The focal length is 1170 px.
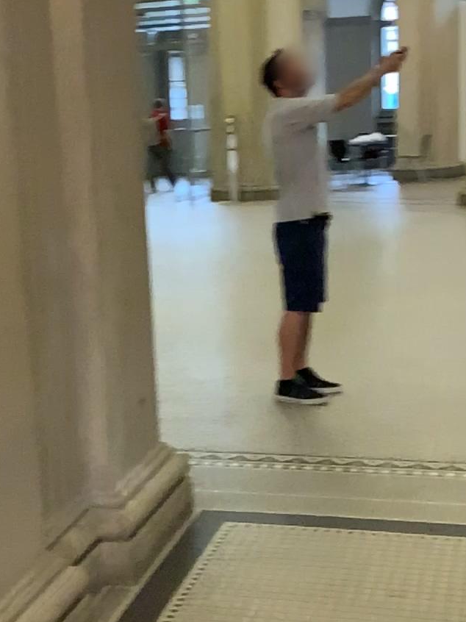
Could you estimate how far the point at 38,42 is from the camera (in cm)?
340

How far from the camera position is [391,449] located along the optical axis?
4889 mm

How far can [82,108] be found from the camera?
3606 millimetres

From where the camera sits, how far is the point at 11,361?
302 centimetres

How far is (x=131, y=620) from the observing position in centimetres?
342

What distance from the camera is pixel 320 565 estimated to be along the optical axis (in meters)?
3.79

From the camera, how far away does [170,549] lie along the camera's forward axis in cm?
399

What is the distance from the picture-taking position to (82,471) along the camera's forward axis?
11.9 feet
